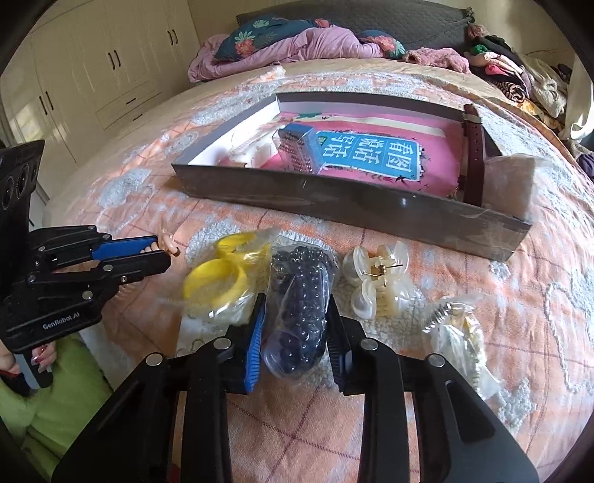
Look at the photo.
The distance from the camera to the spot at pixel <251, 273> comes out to 13 centimeters.
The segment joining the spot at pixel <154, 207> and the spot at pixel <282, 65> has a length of 128 centimeters.
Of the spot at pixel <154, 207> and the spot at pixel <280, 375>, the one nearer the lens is the spot at pixel <280, 375>.
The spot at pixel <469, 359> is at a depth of 8 centimeters.
